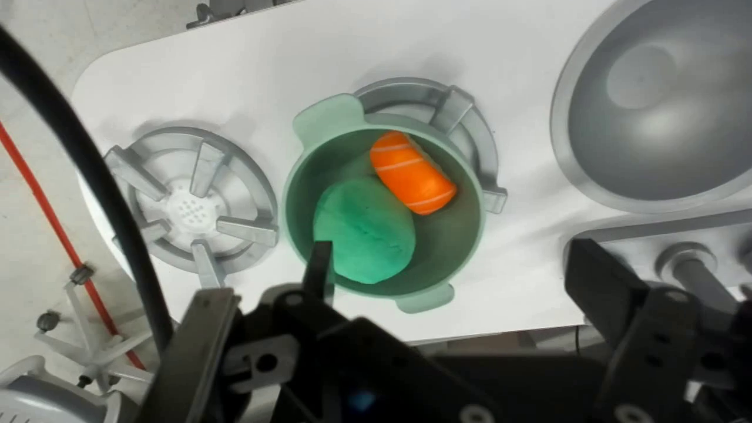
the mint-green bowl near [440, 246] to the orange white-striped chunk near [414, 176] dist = 59 mm
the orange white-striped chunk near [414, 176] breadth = 29 mm
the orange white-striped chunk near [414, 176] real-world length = 56 mm
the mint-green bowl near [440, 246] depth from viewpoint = 282 mm
